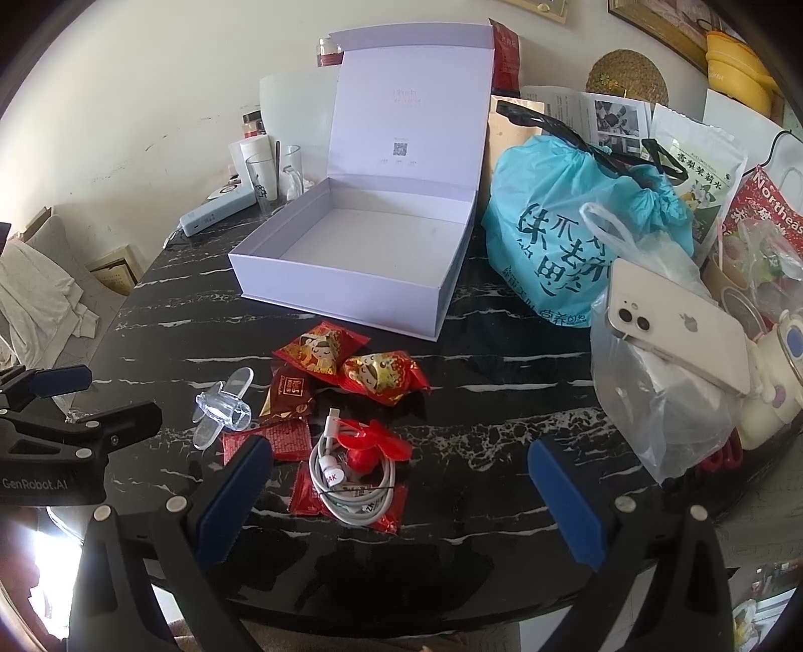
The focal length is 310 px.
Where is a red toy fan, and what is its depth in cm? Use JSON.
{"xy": [364, 442], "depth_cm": 18.6}
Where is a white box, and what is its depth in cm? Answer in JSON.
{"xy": [372, 245], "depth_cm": 36.8}
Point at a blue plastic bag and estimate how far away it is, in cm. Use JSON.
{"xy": [542, 248], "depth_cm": 22.7}
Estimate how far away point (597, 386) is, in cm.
22.2
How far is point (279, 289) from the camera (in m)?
0.29
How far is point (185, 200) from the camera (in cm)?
62.2
